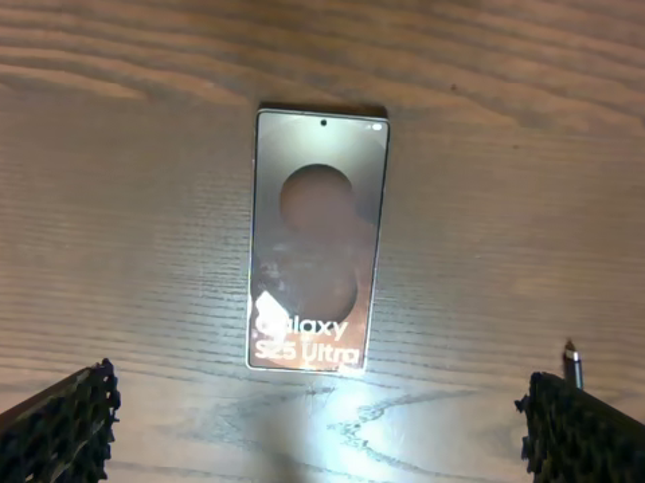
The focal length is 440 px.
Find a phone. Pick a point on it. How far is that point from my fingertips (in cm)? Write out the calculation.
Where the fingertips would meet: at (325, 396), depth ≈ 9.5 cm
Phone: at (321, 149), depth ≈ 25.2 cm
Ahead = object depth - fingertip depth = 25.2 - 9.5 = 15.7 cm
Right of the fingertips ≈ -0.4 cm
Down from the fingertips ≈ -8.7 cm
Total distance = sqrt(ahead^2 + right^2 + down^2) = sqrt(15.7^2 + (-0.4)^2 + (-8.7)^2) = 18.0 cm
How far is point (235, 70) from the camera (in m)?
0.249
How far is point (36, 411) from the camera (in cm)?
7.3
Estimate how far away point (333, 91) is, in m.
0.255
